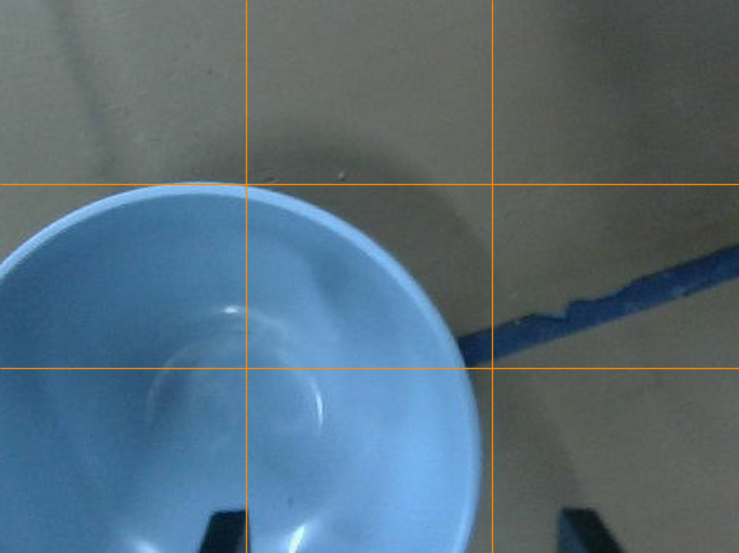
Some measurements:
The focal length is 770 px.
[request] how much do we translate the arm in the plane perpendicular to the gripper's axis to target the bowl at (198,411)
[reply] Go 6.0 cm to the left and 0.3 cm up.
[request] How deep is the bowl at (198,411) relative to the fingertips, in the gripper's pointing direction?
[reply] The bowl at (198,411) is 7.9 cm ahead.
